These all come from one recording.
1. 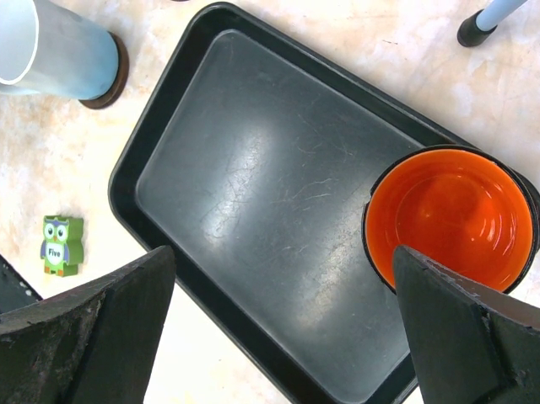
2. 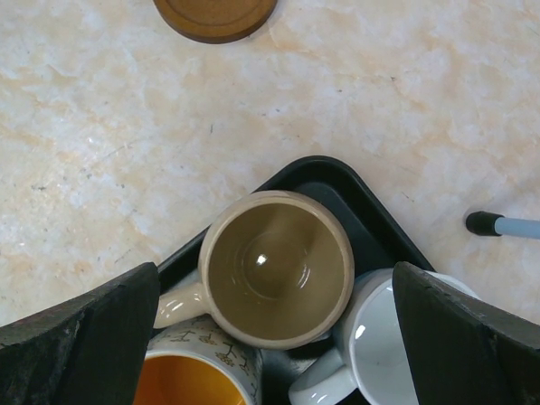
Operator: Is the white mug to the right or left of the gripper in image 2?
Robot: right
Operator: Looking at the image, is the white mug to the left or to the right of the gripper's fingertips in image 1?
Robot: left
